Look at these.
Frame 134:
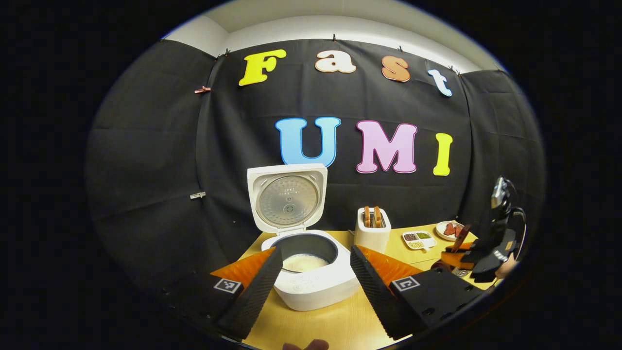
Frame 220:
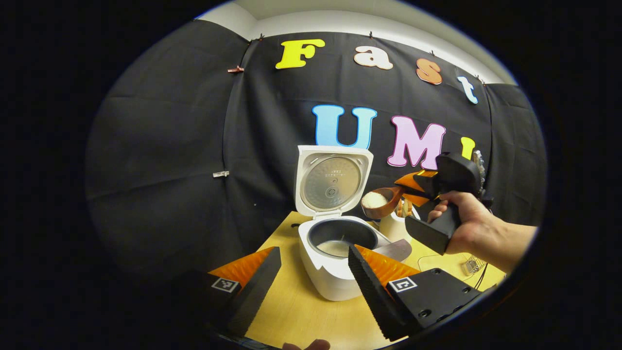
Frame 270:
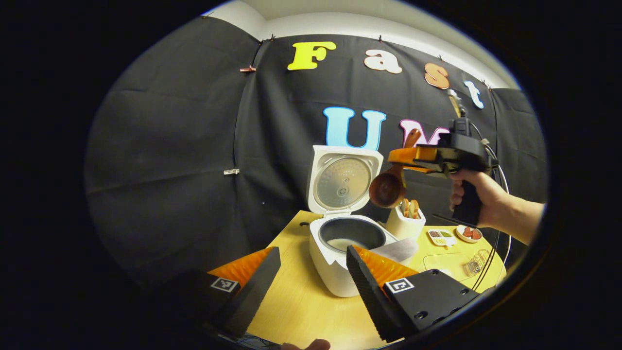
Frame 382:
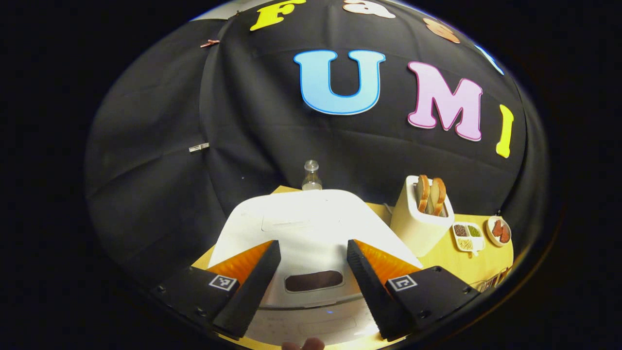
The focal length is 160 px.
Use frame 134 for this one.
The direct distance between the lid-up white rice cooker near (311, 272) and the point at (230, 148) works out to 78.0 centimetres.
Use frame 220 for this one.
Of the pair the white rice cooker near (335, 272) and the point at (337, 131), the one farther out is the point at (337, 131).
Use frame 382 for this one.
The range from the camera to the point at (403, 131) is 44.7 centimetres.
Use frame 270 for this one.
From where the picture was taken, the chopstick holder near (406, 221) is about 49.2 centimetres away.
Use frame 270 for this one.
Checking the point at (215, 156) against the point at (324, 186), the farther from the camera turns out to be the point at (215, 156).
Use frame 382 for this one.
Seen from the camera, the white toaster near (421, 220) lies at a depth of 24.9 centimetres.
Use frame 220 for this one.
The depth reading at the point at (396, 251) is 28.0 centimetres.
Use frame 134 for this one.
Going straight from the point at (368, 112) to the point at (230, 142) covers 76.5 centimetres.
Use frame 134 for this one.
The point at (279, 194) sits 45.1 centimetres from the camera.
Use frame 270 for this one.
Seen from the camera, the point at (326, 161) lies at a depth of 42.1 centimetres.
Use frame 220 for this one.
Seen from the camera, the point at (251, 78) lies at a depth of 68.3 centimetres.
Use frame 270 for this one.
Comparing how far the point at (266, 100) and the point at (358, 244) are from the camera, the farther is the point at (266, 100).
